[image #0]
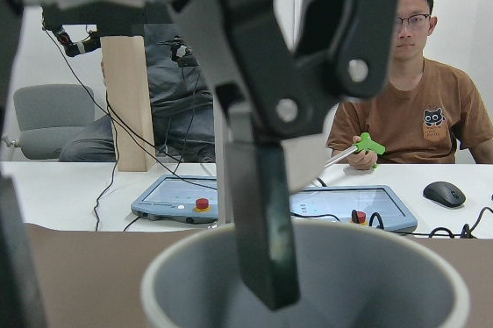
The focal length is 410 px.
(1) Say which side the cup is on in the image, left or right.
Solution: right
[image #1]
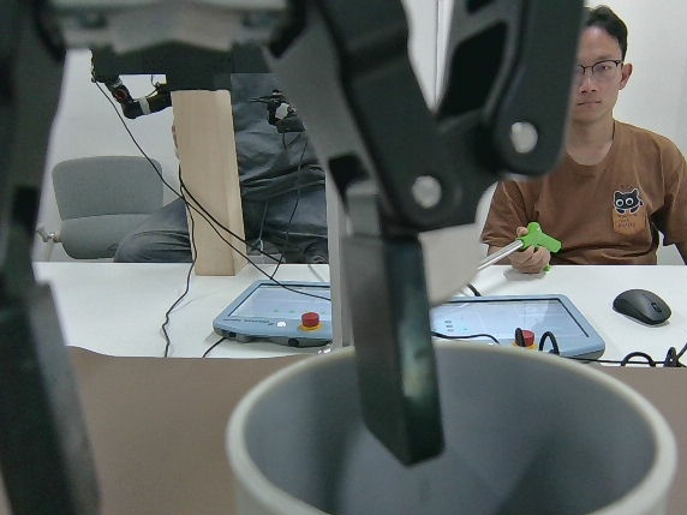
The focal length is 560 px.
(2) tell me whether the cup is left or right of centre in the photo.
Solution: right
